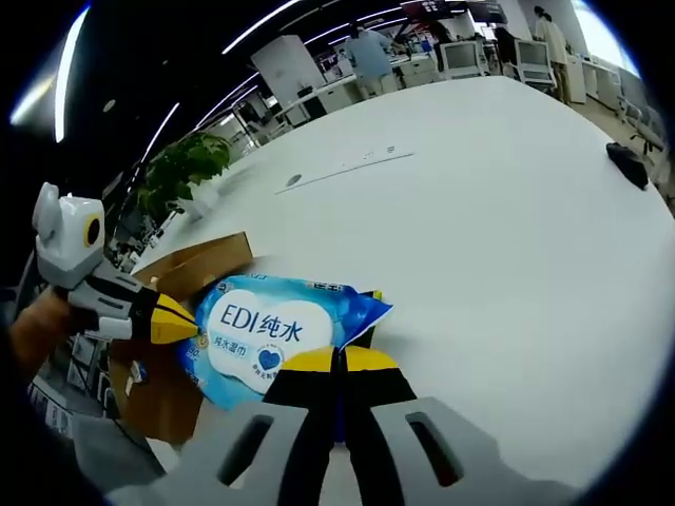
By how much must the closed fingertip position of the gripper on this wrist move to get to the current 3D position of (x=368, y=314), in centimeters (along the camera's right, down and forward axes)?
(0.7, -1.6, 0.3)

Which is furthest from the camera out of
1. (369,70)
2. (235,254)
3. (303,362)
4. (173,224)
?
(369,70)

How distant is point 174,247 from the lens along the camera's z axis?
0.659 metres

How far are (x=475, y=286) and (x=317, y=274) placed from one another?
0.156 m

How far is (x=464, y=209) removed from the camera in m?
0.202

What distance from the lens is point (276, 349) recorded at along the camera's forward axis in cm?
13.1

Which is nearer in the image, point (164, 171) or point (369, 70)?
point (164, 171)

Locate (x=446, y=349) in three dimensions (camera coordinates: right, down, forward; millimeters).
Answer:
(76, 71, 131)

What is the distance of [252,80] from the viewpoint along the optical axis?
424.6 cm

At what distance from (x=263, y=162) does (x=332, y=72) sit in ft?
17.072

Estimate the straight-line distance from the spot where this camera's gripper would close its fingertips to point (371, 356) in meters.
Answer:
0.034

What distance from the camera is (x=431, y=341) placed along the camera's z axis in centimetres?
14.1

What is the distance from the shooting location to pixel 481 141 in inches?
10.31

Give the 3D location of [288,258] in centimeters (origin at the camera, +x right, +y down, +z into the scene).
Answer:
(-6.4, 1.2, 28.0)

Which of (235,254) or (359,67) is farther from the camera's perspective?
(359,67)

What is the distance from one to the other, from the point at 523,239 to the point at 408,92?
72.9cm

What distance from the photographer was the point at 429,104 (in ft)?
1.476

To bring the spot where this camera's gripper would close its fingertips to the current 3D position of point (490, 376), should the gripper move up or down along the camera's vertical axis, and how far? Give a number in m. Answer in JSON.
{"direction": "down", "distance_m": 0.029}

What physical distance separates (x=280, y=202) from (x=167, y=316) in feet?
1.003

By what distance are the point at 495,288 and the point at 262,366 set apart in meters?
0.179

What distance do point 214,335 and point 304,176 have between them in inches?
14.38

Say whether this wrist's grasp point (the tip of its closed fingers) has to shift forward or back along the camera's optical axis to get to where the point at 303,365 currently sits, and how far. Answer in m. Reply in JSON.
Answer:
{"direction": "back", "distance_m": 0.040}

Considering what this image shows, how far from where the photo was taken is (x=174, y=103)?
3.285m

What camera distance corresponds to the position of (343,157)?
16.40 inches

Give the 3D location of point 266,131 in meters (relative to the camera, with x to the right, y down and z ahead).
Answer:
(-1.697, -2.775, 4.516)

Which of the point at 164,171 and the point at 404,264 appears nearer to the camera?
the point at 404,264

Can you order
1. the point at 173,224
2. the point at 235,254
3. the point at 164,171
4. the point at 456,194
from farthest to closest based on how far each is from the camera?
the point at 173,224 > the point at 164,171 > the point at 235,254 > the point at 456,194
